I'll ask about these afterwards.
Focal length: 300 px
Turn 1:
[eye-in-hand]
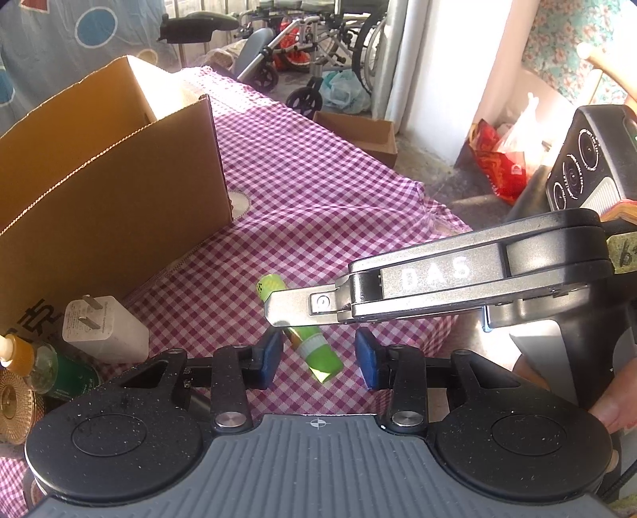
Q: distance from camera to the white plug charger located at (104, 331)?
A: Estimated at 126 mm.
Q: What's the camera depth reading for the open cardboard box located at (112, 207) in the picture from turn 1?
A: Maybe 133 mm.
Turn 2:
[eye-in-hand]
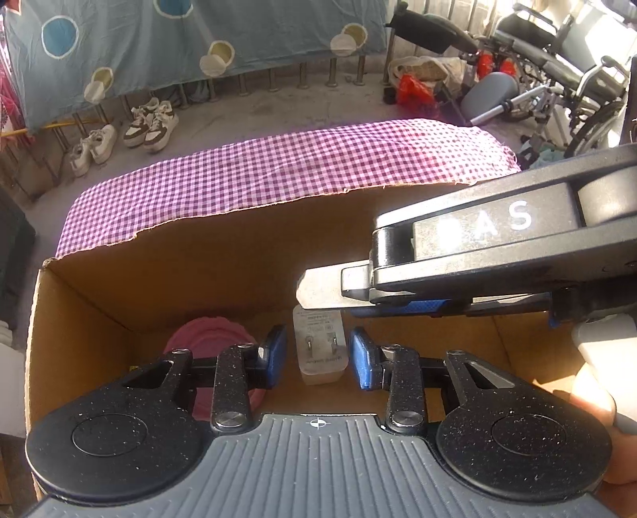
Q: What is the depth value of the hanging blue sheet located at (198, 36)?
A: I'd estimate 841 mm.
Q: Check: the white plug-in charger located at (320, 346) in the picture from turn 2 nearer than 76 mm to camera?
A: Nope.
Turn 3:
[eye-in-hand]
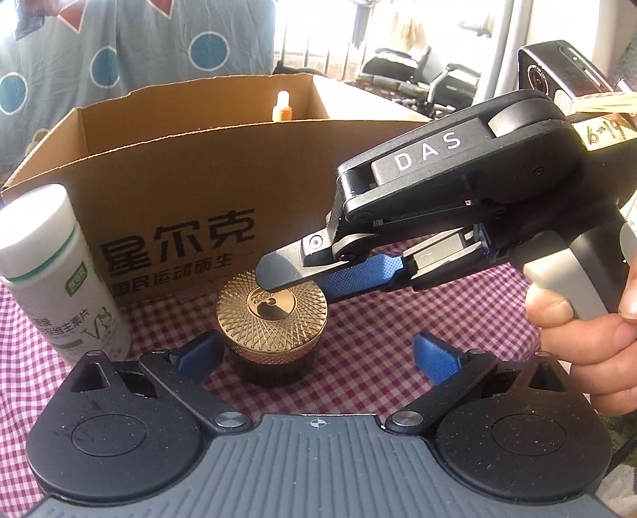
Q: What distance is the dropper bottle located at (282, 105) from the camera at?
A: It's about 260 mm away.
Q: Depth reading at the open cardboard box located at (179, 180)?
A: That's 138 mm.
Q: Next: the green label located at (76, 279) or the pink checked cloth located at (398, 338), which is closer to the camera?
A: The green label sits closer.
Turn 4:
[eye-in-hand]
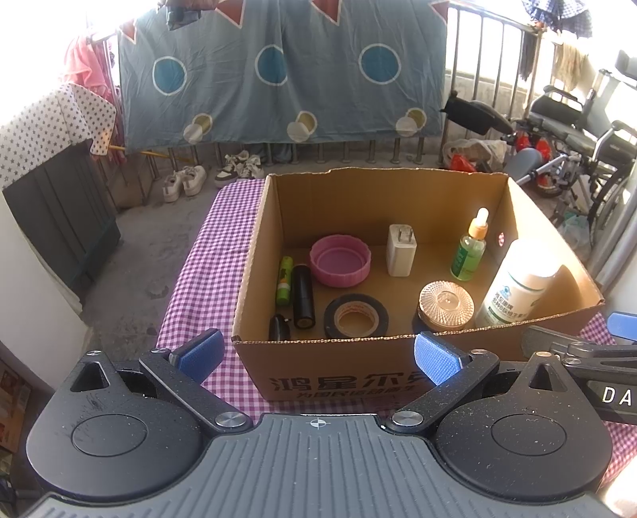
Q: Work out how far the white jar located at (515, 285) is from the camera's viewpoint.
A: 206 mm or so.
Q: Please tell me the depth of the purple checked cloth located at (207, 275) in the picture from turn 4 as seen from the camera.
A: 358 mm from the camera.
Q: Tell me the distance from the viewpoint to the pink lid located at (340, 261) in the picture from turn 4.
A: About 335 mm from the camera.
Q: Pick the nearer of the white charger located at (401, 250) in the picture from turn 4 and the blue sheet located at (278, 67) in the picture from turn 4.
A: The white charger sits closer.
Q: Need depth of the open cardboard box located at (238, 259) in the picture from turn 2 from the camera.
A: The camera is 158 mm from the open cardboard box located at (238, 259) in the picture from turn 2.
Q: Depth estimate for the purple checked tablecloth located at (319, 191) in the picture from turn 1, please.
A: Around 248 mm.
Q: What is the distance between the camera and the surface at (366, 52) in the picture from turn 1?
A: 963 mm, roughly.
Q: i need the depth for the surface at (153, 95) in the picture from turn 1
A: Its depth is about 200 mm.
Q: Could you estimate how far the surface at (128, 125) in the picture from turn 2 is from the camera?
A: It's 1042 mm away.
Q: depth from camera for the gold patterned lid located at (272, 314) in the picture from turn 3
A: That's 126 mm.
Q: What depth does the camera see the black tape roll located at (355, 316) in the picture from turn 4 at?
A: It's 284 mm away.
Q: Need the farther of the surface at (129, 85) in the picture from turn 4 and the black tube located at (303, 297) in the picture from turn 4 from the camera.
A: It would be the surface at (129, 85) in the picture from turn 4.
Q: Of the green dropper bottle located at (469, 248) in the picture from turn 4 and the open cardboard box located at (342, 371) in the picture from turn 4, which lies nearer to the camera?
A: I'd say the open cardboard box.
